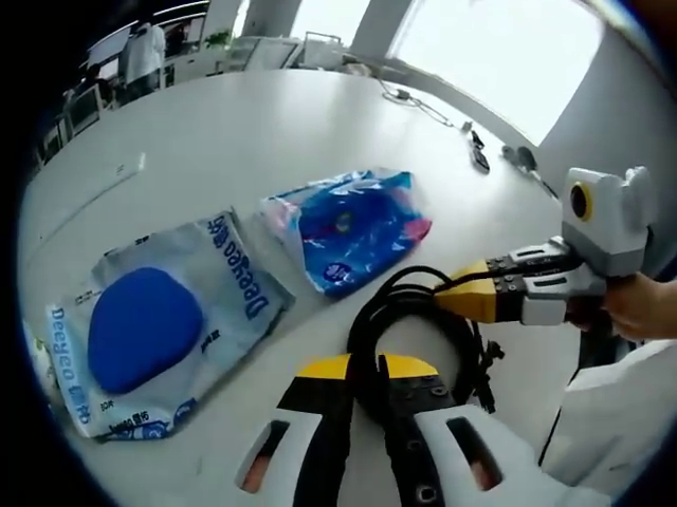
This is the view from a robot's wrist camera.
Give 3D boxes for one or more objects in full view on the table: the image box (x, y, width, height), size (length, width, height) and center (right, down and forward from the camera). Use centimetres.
1. blue plastic package: [261, 169, 171, 129]; [13.5, 9.3, 4.6]; [1.7, -3.3, 17.8] cm

